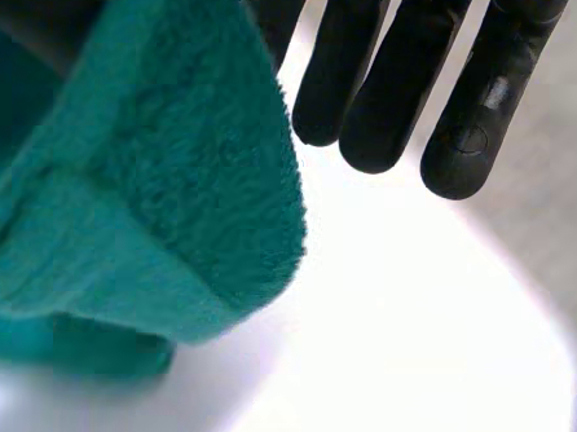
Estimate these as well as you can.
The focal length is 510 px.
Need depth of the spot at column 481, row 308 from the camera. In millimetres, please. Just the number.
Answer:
636
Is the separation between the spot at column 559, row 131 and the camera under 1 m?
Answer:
Yes
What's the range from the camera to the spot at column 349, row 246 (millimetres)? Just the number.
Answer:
542
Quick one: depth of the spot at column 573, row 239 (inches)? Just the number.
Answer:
24.3
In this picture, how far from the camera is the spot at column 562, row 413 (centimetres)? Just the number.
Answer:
61.2
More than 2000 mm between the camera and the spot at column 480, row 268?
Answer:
No
